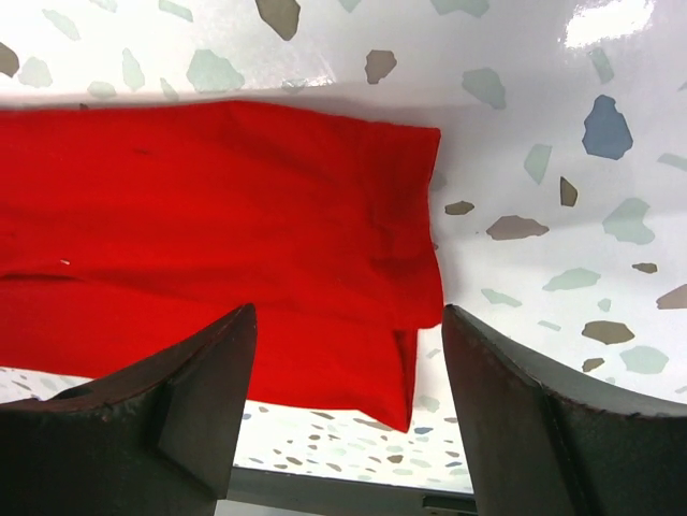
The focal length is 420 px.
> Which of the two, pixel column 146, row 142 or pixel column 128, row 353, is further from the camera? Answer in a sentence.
Pixel column 128, row 353 is the farther one.
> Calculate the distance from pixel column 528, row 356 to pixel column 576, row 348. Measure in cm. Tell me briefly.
Looks like 12.2 cm.
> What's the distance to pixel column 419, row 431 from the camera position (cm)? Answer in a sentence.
It's about 29.7 cm away.
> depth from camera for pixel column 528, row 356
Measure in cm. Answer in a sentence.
The camera is 9.6 cm from pixel column 528, row 356.
